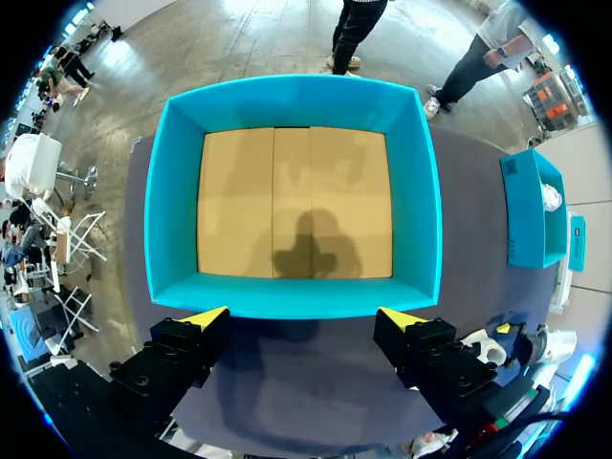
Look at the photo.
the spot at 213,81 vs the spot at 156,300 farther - The spot at 213,81.
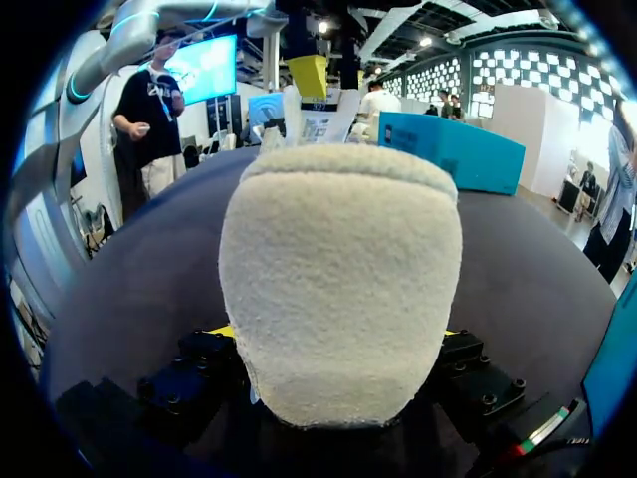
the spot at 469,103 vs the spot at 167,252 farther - The spot at 469,103.
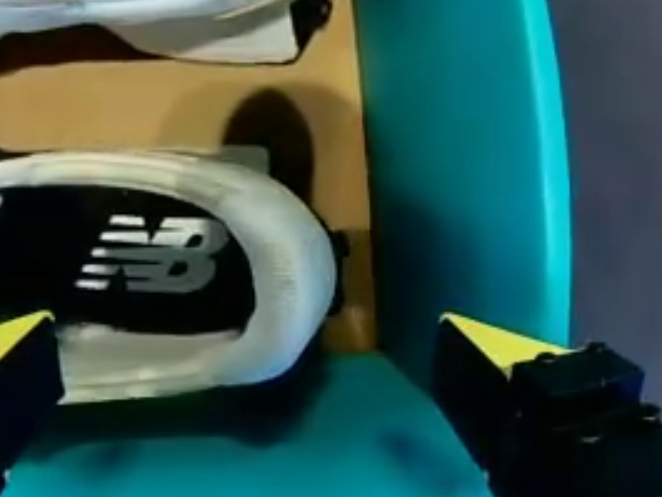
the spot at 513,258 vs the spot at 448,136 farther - The spot at 448,136.
